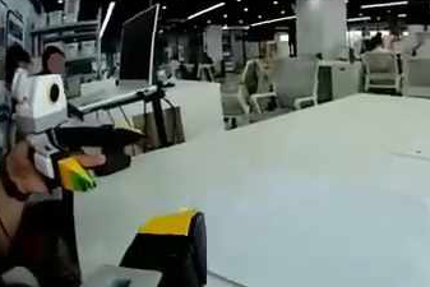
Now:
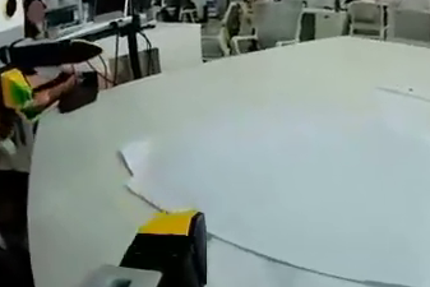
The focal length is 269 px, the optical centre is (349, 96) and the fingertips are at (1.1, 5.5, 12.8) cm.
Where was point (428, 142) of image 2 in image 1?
[429, 202]
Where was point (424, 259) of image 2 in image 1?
out of view
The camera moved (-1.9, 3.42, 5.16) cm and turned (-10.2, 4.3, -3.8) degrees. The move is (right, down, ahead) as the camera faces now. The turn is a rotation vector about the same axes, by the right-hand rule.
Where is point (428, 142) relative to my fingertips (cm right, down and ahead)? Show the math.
Same point in image 1: (429, 202)
Lens distortion: too large to triangulate
Depth: about 31.6 cm
Right of the camera: about 9.6 cm
Down from the camera: about 5.6 cm
Offset = (right, down, depth) - fingertips = (9.6, 5.6, 31.6) - (1.1, 5.5, 12.8) = (8.5, 0.1, 18.8) cm
Between the fingers? no
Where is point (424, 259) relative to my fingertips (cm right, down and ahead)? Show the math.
Same point in image 1: out of view, so can't triangulate
Depth: about 15.4 cm
Right of the camera: about 5.1 cm
Down from the camera: about 11.1 cm
Offset = (right, down, depth) - fingertips = (5.1, 11.1, 15.4) - (1.1, 5.5, 12.8) = (4.0, 5.6, 2.6) cm
Between the fingers? no
